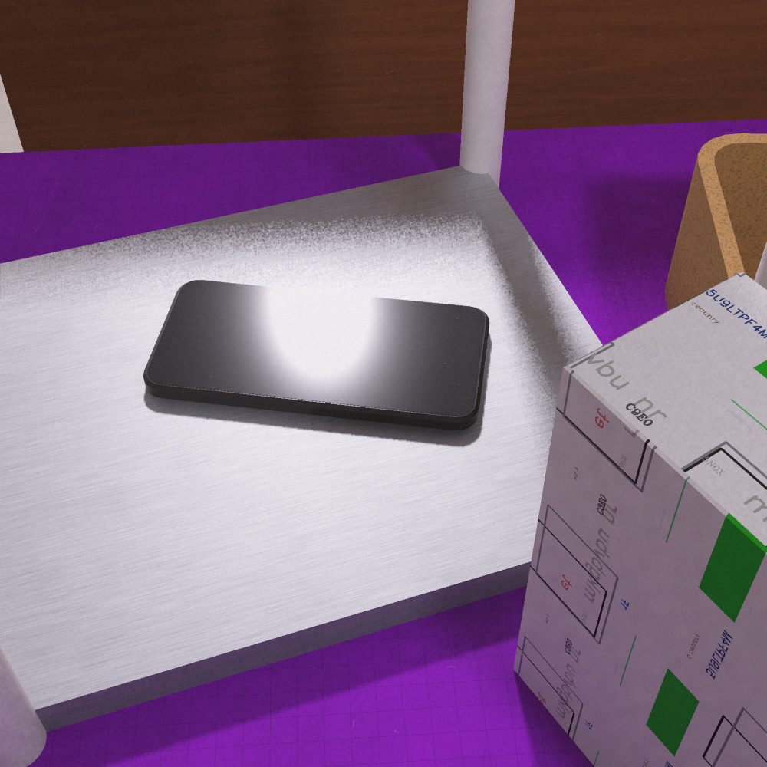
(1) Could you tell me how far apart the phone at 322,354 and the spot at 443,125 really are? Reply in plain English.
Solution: Best guess: 41.7 centimetres.
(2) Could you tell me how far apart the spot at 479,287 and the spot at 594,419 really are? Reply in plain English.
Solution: Best guess: 23.6 centimetres.
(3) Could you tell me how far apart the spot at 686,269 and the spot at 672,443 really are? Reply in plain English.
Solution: Best guess: 24.2 centimetres.
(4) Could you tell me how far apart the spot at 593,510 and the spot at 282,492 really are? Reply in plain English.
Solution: Best guess: 16.3 centimetres.
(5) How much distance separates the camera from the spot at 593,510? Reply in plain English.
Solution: Its depth is about 29.0 centimetres.
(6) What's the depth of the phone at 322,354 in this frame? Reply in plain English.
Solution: Estimated at 46.0 centimetres.
